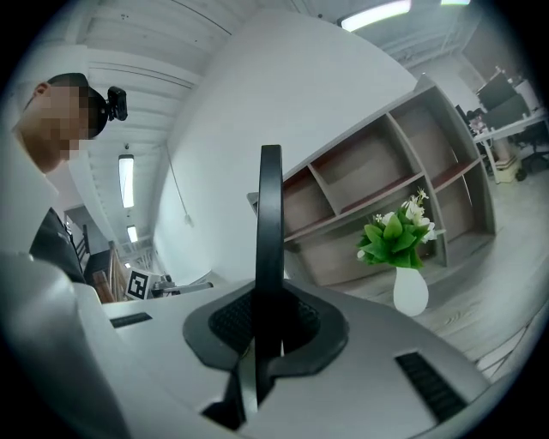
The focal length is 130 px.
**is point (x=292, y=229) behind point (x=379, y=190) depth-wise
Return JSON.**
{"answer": true}

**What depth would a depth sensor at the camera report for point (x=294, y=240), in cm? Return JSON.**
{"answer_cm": 66.1}

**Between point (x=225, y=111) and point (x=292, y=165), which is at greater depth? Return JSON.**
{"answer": "point (x=225, y=111)"}

